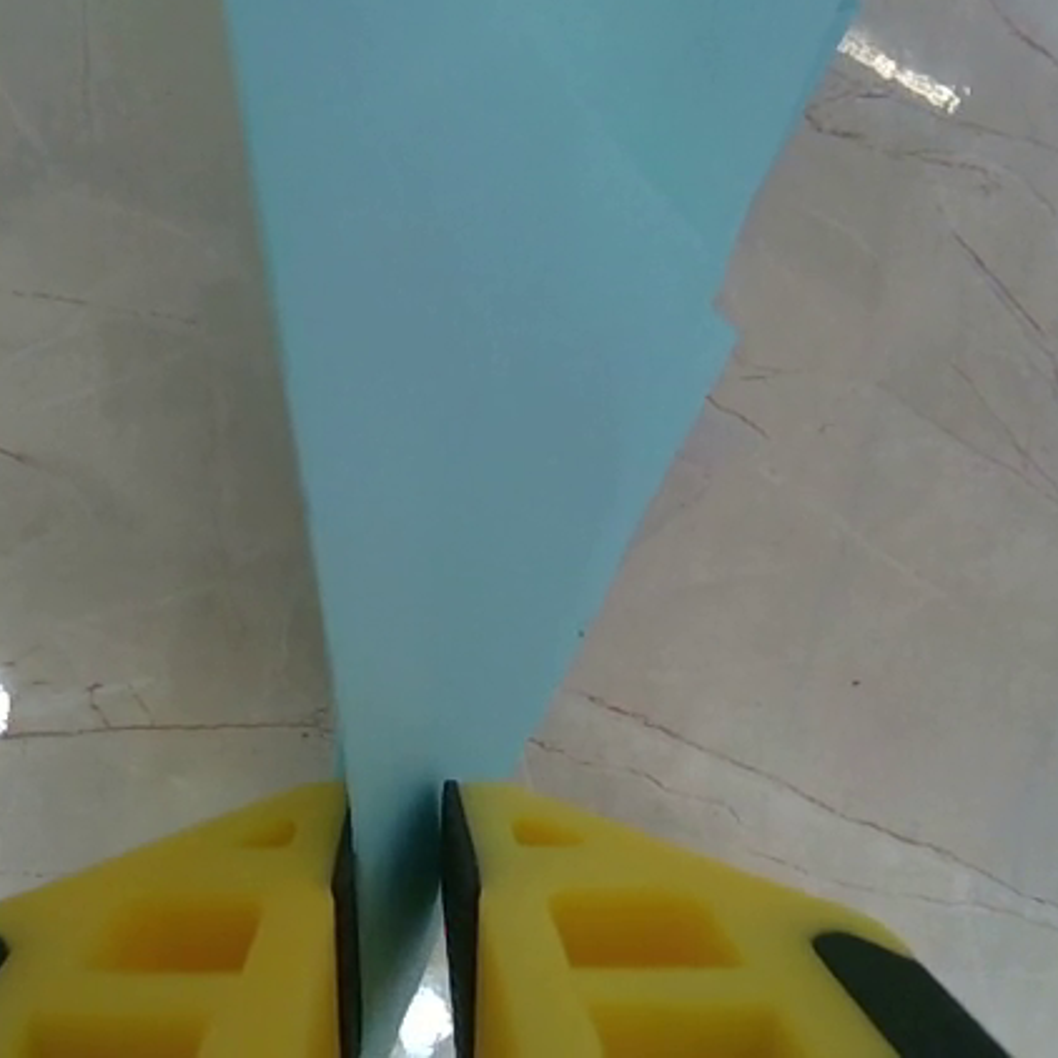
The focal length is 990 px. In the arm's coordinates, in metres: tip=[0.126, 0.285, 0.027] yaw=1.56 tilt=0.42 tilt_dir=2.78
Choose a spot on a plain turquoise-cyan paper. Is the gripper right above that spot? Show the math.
Plain turquoise-cyan paper: at (530, 73)
Spot straight below the gripper: (382, 762)
Error right in the image ≈ 0.018 m
Error up in the image ≈ 0.077 m
Image right, in the arm's axes = (cos(yaw), sin(yaw)) = (cos(1.56), sin(1.56)) = (0.011, 1.000)
Image up, in the arm's axes = (-sin(yaw), cos(yaw)) = (-1.000, 0.011)
Move = error right × image right + error up × image up = 0.018 × (0.011, 1.000) + 0.077 × (-1.000, 0.011) = (-0.077, 0.019) m
New position = tip + move = (0.126, 0.285) + (-0.077, 0.019) = (0.049, 0.304) m
Length of the move = √((-0.077)² + 0.019²) = 0.079 m
Lined up (within 0.02 m)? 0.079 ≥ 0.02, so no
